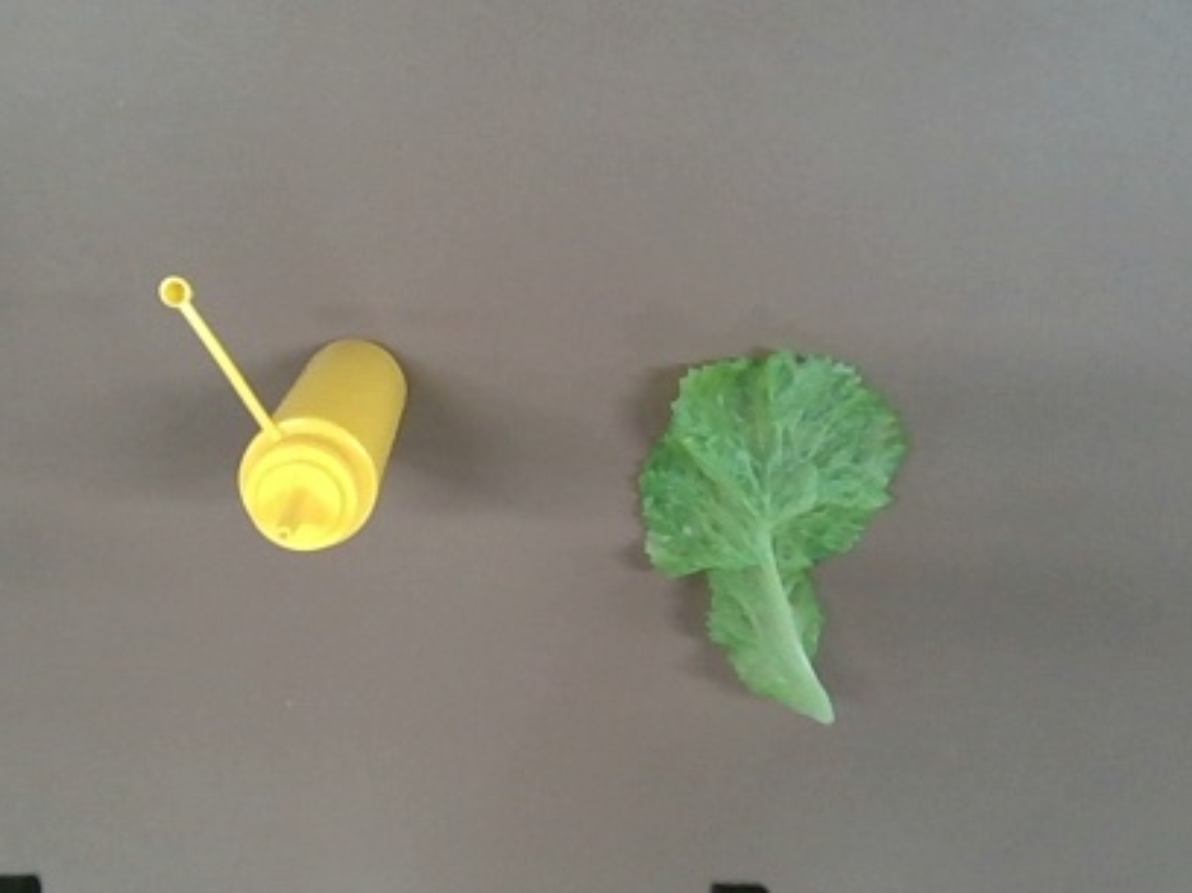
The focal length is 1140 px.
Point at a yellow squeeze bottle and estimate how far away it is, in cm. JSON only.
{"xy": [314, 464], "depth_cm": 37.6}
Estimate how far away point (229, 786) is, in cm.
59.1
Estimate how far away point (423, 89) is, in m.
0.48
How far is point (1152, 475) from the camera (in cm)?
52.3
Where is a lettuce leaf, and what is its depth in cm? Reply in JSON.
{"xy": [768, 475], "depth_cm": 50.5}
